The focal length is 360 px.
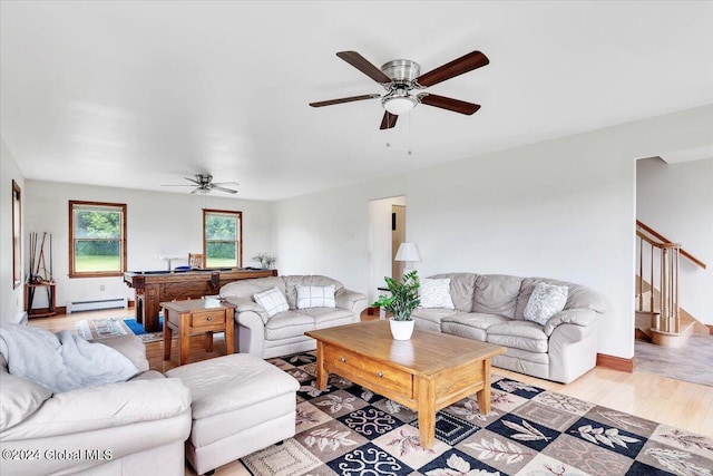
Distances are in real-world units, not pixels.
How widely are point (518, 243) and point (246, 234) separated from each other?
6958 millimetres

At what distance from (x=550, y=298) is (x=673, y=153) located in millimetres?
1784

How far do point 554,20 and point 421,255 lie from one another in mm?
3961

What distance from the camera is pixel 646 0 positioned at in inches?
71.7

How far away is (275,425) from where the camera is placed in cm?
213

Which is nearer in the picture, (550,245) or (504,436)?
(504,436)

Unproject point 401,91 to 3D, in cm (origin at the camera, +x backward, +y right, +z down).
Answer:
(-244, 31, -99)

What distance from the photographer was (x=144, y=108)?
319 cm

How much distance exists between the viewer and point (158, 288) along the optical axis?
5348 mm

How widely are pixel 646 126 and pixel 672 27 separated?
1.77 metres

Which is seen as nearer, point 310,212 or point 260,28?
point 260,28

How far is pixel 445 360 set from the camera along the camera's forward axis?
2.41 metres

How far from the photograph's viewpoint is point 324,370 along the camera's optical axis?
308 cm

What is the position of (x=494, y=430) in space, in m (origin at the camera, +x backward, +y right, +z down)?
(-2.44, 0.93, 1.31)

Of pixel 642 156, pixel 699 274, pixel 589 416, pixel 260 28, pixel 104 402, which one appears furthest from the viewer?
pixel 699 274

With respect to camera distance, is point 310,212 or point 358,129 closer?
point 358,129

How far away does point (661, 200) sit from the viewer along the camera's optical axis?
5.28m

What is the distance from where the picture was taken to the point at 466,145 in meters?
4.43

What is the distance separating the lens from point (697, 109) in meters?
3.22

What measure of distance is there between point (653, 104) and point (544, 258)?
1802 mm

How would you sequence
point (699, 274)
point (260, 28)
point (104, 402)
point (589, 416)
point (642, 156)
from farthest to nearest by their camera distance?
point (699, 274)
point (642, 156)
point (589, 416)
point (260, 28)
point (104, 402)

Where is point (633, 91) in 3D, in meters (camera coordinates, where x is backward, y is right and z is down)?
(-2.89, 2.23, -1.18)

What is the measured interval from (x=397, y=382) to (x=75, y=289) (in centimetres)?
740
